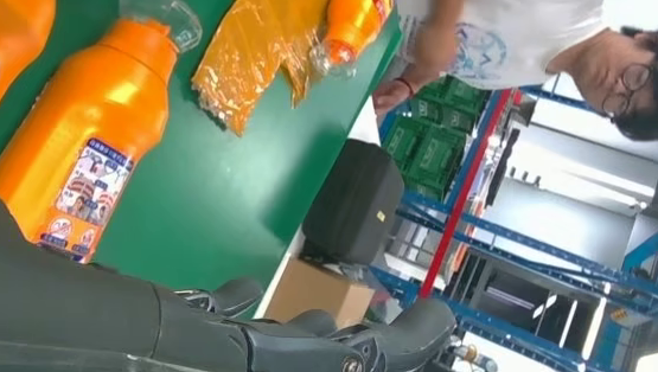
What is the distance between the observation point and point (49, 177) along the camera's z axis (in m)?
0.311

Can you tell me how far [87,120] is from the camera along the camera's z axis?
0.324 m

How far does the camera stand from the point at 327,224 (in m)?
0.905

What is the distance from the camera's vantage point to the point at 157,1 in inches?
14.19
